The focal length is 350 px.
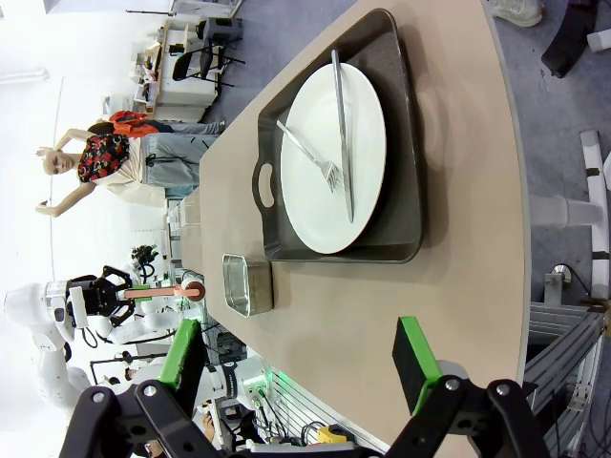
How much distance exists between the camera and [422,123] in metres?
0.334

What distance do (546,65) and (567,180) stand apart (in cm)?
39.1

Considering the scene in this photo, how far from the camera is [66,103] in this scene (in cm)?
353.5

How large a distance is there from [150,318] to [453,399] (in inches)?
89.01

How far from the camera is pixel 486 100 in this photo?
0.263 m

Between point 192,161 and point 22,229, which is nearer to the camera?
point 192,161

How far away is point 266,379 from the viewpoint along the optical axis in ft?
3.624

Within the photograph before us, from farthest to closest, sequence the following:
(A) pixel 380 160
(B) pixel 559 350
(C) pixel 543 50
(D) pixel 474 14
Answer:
(C) pixel 543 50 > (B) pixel 559 350 > (A) pixel 380 160 > (D) pixel 474 14

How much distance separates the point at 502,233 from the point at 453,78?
0.509 feet

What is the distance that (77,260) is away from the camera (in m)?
3.633

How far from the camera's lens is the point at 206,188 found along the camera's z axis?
1176 mm

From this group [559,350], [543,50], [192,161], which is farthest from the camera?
[192,161]

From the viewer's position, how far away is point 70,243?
3.589m

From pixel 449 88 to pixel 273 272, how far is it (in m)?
0.487

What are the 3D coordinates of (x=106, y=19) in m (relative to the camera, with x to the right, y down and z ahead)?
(-2.760, -2.977, 3.518)

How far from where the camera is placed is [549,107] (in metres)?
0.894

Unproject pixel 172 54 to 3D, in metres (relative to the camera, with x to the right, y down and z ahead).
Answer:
(-1.602, -2.153, 3.515)

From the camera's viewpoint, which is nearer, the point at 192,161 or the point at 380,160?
the point at 380,160

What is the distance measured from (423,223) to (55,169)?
1.884 metres

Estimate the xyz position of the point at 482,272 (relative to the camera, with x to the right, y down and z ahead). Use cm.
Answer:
(15.7, 3.3, 28.2)

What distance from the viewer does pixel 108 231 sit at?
3854mm

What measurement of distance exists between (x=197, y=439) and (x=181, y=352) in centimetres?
4.5

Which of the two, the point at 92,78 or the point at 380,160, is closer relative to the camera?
the point at 380,160
